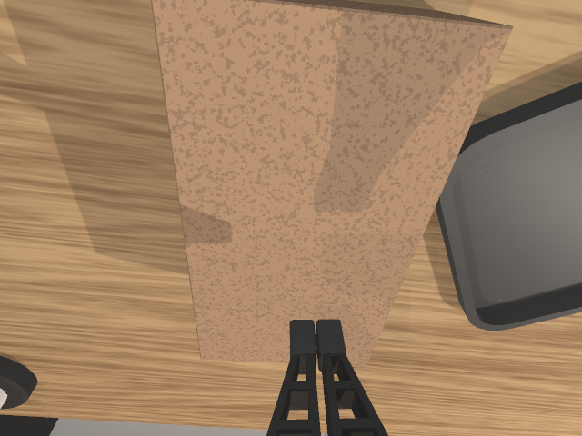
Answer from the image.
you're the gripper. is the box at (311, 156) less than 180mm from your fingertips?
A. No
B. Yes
B.
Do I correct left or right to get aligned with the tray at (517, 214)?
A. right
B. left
A.
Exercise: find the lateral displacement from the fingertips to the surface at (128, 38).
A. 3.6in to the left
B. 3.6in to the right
A.
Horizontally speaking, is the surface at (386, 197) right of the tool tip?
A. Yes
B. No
A.
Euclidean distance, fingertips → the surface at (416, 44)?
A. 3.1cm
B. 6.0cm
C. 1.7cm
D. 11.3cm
D.
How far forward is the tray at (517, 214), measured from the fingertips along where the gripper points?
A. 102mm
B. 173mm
A.
